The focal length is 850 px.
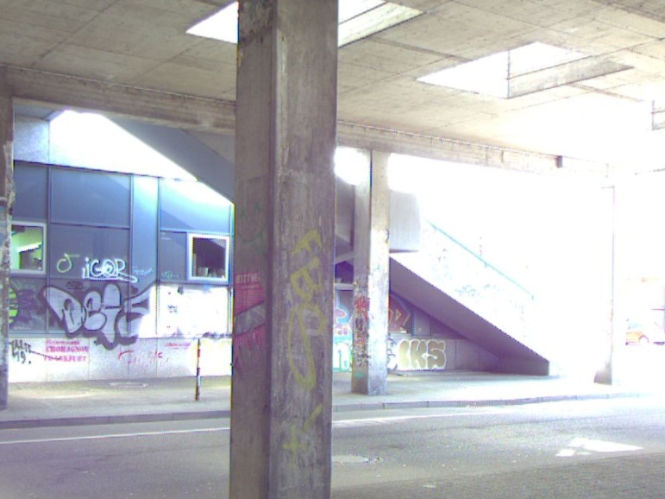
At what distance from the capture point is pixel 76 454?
8.39 m

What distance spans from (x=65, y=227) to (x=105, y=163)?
1.49 metres

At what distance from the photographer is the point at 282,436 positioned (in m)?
5.17

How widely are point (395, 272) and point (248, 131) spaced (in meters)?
14.6

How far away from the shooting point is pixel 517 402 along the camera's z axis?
580 inches

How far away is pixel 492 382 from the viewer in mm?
17812

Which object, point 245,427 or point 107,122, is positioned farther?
point 107,122

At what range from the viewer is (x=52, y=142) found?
16.2 m

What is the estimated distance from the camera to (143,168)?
17.4 meters

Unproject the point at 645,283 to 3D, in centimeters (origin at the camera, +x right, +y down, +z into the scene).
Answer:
(2033, 220, 5711)

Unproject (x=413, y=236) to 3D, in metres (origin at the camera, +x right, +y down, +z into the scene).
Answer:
(1.77, -0.24, 19.06)

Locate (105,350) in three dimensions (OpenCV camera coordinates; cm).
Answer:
(-458, 196, 1671)

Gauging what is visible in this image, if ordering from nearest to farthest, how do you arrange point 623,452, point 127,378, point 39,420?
point 623,452
point 39,420
point 127,378

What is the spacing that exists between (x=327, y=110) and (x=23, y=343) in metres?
12.2

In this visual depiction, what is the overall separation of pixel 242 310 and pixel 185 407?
7.61m

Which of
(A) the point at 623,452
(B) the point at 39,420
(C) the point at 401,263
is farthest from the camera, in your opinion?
(C) the point at 401,263

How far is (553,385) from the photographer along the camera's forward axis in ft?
58.5

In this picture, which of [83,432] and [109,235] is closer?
[83,432]

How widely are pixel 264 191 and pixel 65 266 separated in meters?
12.1

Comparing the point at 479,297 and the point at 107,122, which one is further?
the point at 479,297

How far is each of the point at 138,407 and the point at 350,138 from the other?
647 cm

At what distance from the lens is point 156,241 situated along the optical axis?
17543 millimetres

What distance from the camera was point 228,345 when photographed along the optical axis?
5.45 m
